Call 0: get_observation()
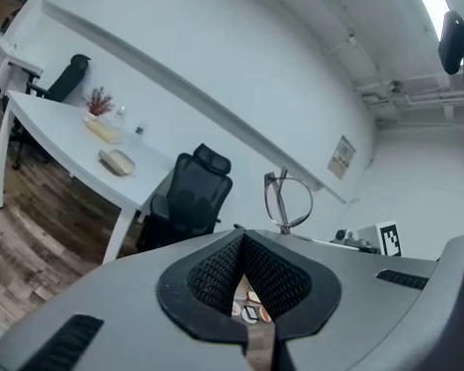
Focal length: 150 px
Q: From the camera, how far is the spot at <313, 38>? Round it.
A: 1.2 m
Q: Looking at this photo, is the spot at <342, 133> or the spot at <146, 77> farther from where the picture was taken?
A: The spot at <342, 133>
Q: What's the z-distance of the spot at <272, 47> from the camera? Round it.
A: 1.2 m
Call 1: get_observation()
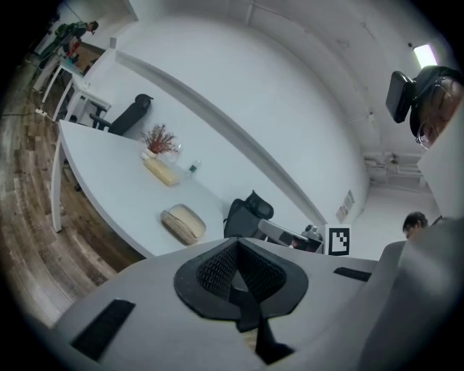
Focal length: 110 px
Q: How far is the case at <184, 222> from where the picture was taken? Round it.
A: 0.4 m
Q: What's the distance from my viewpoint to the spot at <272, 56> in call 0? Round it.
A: 1.2 m
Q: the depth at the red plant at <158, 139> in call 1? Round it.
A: 0.6 m
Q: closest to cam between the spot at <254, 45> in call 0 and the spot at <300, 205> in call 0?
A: The spot at <254, 45> in call 0
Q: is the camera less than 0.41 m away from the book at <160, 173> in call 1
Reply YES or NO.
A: NO
